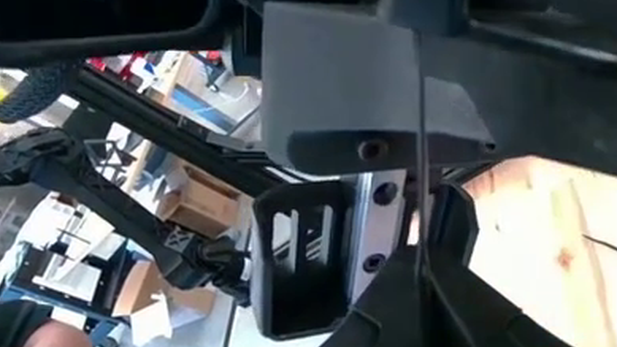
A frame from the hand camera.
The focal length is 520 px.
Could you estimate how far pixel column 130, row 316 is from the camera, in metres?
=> 3.203 m
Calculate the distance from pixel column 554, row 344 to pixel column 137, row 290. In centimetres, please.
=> 337.9 cm
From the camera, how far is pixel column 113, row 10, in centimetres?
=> 10.5 cm
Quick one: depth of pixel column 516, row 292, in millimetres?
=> 472 mm
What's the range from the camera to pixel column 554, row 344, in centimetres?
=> 6.1 cm
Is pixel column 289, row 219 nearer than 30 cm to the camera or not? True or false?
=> true
